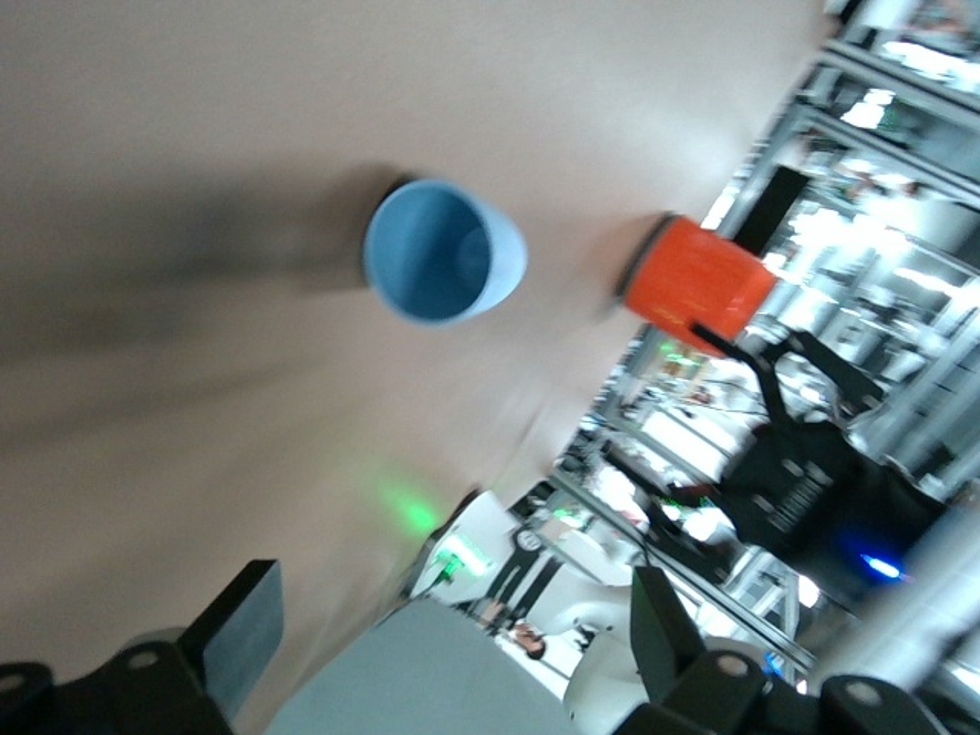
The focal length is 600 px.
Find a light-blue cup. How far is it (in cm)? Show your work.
Position in the image: (444, 253)
Endpoints: (370, 220), (508, 293)
Apparent size = √((508 − 370)² + (293 − 220)²) = 156 px
Real size ≈ 9.0 cm
Distance = focal length × real size ÷ apparent size = 600 × 9.0 ÷ 156 = 34.6 cm
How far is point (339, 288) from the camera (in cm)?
34.0
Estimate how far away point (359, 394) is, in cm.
43.5
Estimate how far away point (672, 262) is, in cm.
91.9
